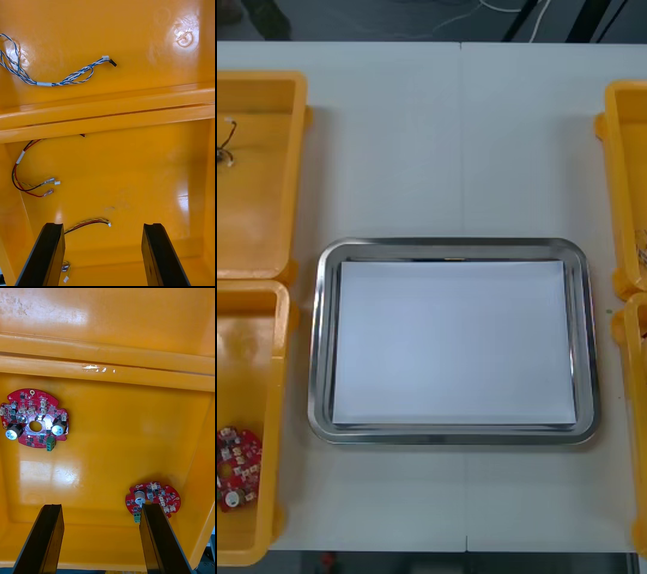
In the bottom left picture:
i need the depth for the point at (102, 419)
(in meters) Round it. Approximately 0.25 meters.
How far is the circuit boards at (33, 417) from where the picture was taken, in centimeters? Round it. Estimated at 24 centimeters.
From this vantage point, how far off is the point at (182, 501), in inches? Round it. Looks like 12 inches.
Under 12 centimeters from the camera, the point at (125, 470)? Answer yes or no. no
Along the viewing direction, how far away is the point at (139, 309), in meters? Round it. I'd say 0.20 meters.
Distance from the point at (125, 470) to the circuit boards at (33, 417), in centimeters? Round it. It's about 16 centimeters.
